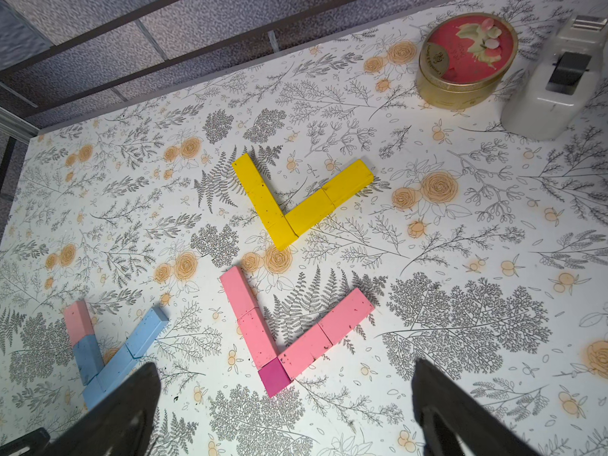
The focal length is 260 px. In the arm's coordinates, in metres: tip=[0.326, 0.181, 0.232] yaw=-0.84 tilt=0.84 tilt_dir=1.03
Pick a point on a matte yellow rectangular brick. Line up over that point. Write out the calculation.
Matte yellow rectangular brick: pixel (354, 178)
Where the gripper would land: (344, 340)
Offset right in the picture ≈ 0.026 m
Offset up in the picture ≈ 0.185 m
Picture right, in the arm's axes = (cos(yaw), sin(yaw)) = (cos(-0.84), sin(-0.84)) = (0.667, -0.745)
Picture up, in the arm's axes = (-sin(yaw), cos(yaw)) = (0.745, 0.667)
Move = offset right · picture right + offset up · picture up = 0.026 · (0.667, -0.745) + 0.185 · (0.745, 0.667) = (0.155, 0.104) m
Target = tip + move = (0.326, 0.181) + (0.155, 0.104) = (0.481, 0.285) m
Length of the move = √(0.155² + 0.104²) = 0.187 m
Lined up to begin with (within 0.02 m)? 0.187 ≥ 0.02, so no
